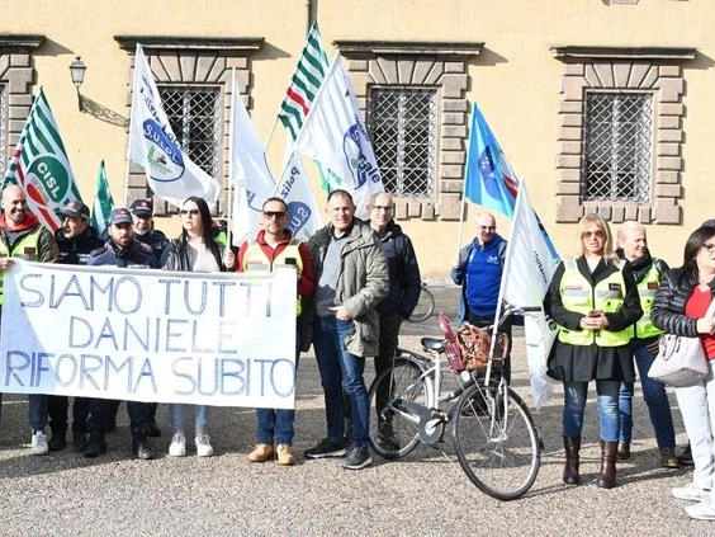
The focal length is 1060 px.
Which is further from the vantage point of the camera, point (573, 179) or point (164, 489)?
point (573, 179)

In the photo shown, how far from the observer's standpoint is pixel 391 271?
728 cm

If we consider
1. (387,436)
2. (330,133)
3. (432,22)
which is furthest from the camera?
(432,22)

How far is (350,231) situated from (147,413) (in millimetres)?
1806

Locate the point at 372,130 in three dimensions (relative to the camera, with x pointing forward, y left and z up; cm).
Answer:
(1900, -26, 247)

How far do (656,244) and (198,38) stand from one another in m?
8.93

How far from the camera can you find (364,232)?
6.78 meters

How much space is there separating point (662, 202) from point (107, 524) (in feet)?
51.1

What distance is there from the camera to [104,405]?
6.87 meters

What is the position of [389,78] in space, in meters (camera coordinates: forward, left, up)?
(18.76, -0.57, 3.36)

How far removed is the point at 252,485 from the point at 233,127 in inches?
142

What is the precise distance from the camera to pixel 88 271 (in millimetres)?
6734

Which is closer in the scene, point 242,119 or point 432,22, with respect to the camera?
point 242,119

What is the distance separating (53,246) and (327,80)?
2.84m

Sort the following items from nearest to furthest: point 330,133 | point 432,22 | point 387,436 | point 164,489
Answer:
point 164,489 → point 387,436 → point 330,133 → point 432,22

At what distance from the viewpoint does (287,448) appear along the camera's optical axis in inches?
264

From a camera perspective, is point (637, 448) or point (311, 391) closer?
point (637, 448)

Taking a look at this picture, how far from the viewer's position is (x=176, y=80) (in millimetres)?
18493

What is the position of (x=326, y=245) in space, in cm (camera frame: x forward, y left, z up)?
(687, 20, 15)

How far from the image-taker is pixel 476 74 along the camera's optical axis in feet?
62.0

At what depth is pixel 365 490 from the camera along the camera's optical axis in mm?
6152

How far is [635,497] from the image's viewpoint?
621 cm

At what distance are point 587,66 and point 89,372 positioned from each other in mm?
14212
